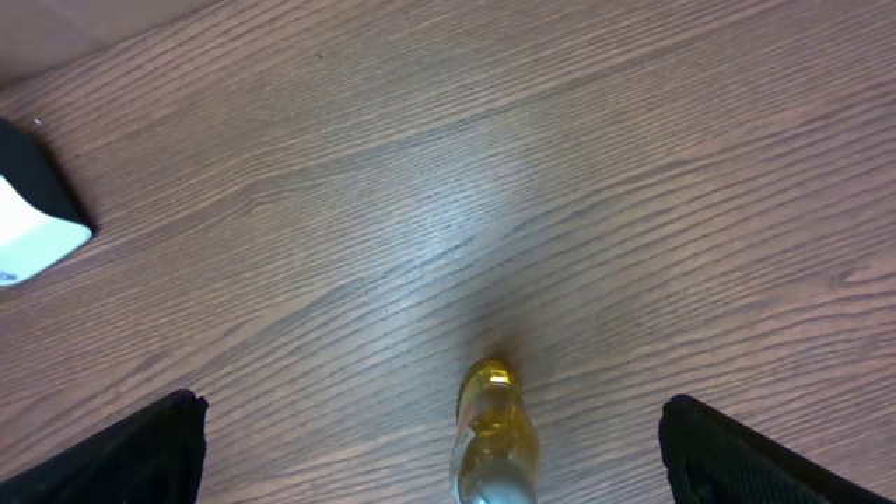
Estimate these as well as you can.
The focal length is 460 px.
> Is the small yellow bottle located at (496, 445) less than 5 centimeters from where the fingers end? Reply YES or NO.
NO
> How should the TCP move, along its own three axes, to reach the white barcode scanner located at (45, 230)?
29.4 centimeters left, then 5.2 centimeters down, then 23.2 centimeters forward
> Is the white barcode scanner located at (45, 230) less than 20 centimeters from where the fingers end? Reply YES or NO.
NO
